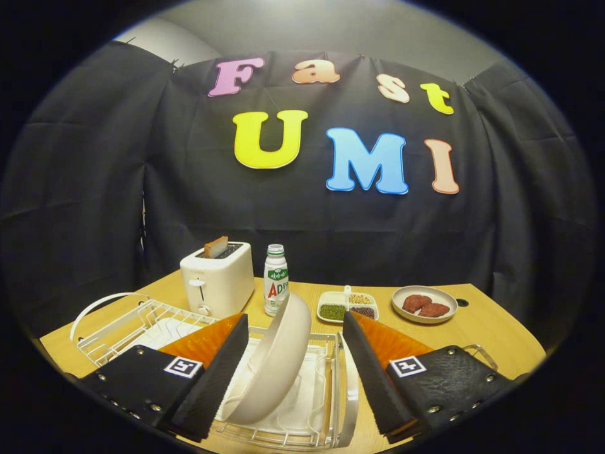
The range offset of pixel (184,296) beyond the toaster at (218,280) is 11.2 centimetres.
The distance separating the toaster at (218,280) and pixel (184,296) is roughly 22.7 centimetres.
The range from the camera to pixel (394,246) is 78.1 centimetres.
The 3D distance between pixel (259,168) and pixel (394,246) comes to 65.5 centimetres.
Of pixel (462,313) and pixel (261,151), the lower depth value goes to pixel (462,313).
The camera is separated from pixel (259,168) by 79.1 centimetres.
